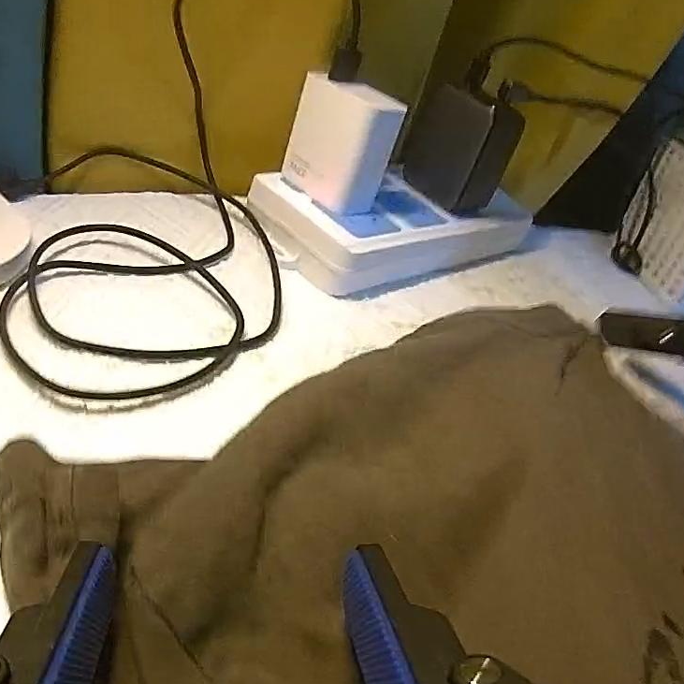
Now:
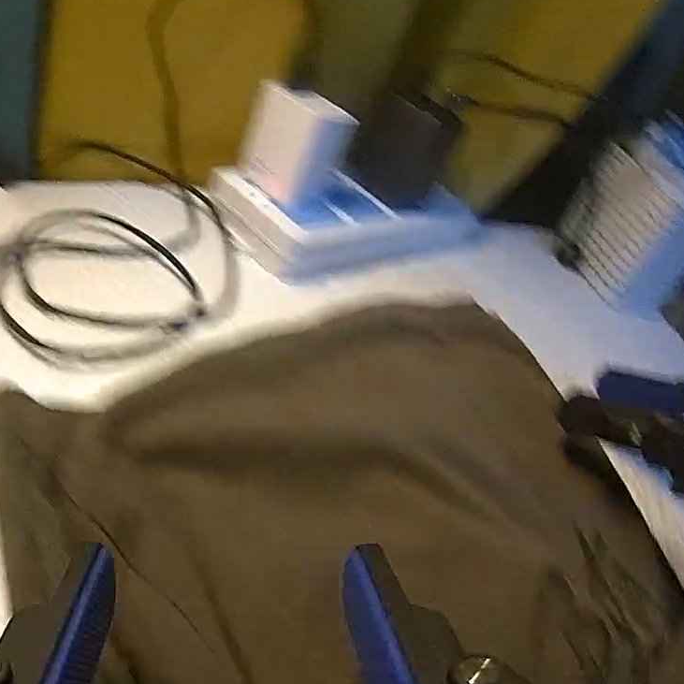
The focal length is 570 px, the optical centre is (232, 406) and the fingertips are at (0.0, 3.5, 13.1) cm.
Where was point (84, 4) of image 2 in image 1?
out of view
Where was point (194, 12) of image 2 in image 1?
out of view
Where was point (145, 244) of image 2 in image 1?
[176, 261]
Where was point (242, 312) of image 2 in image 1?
[289, 335]
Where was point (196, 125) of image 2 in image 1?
[229, 125]
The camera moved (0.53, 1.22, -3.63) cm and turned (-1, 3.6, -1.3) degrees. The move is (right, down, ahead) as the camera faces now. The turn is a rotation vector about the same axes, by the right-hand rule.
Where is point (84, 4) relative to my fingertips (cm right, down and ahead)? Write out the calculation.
Same point in image 1: out of view, so can't triangulate
Estimated depth ~ 22.1 cm
Right of the camera ~ -7.2 cm
Down from the camera ~ -19.7 cm
From the fingertips = (right, down, depth) - fingertips = (-7.2, -19.7, 22.1) - (0.0, 3.5, 13.1) = (-7.2, -23.2, 9.0) cm
Between the fingers? no
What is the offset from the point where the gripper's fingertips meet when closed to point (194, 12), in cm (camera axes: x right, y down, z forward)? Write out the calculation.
Same point in image 1: out of view, so can't triangulate
Estimated depth ~ 23.1 cm
Right of the camera ~ -1.9 cm
Down from the camera ~ -19.4 cm
From the fingertips = (right, down, depth) - fingertips = (-1.9, -19.4, 23.1) - (0.0, 3.5, 13.1) = (-1.9, -22.9, 10.0) cm
Between the fingers? no
